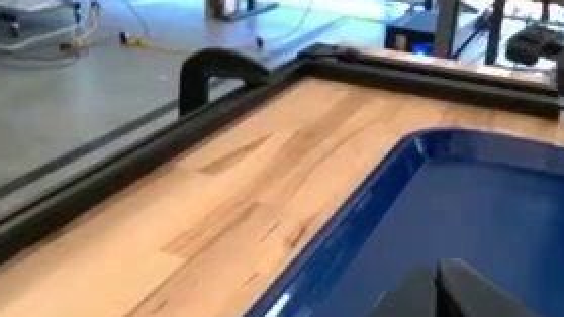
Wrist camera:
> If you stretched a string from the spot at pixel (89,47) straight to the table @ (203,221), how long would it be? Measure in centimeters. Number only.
323.6
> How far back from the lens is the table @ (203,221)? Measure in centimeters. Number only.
46.9
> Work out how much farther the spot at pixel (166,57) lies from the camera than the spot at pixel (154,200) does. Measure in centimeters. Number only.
293.1
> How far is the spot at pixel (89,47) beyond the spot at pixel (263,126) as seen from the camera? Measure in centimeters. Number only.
287.4
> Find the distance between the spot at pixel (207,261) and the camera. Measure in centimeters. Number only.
42.4
